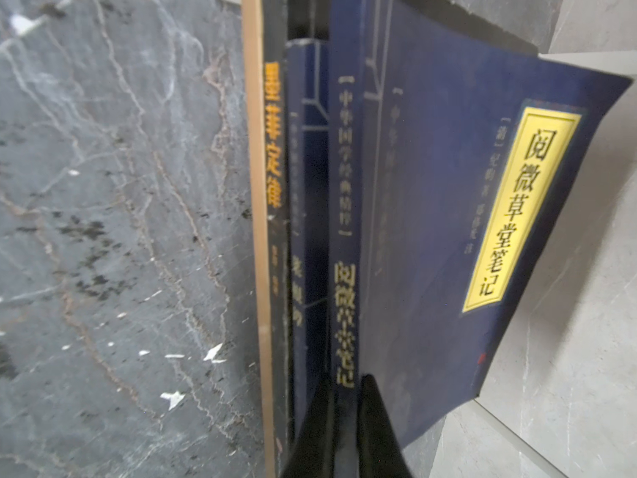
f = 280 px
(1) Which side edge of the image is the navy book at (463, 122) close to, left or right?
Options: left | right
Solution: right
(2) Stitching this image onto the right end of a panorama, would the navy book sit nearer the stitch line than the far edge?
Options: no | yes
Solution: no
